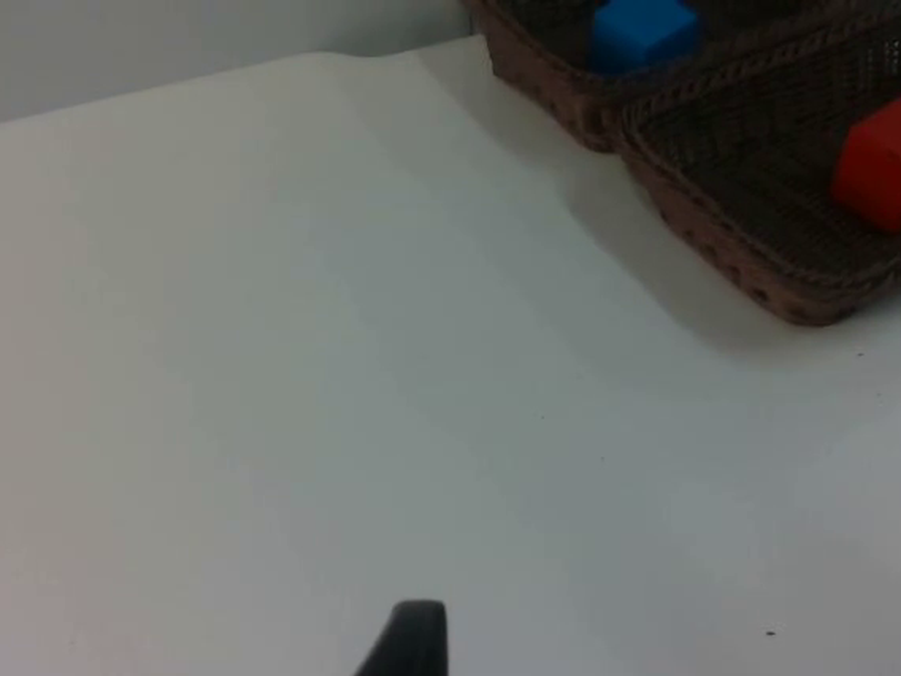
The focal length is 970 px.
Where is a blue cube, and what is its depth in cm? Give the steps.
Position in the image: (643, 29)
Edges: (590, 38), (697, 38)
Apparent size = 697 - 590 = 107 px
True size ≈ 6.9 cm
Distance from the camera = focal length · true size / apparent size = 970 · 6.9 / 107 = 62.6 cm
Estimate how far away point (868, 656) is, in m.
0.420
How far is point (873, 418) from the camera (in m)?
0.505
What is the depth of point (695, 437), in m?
0.500
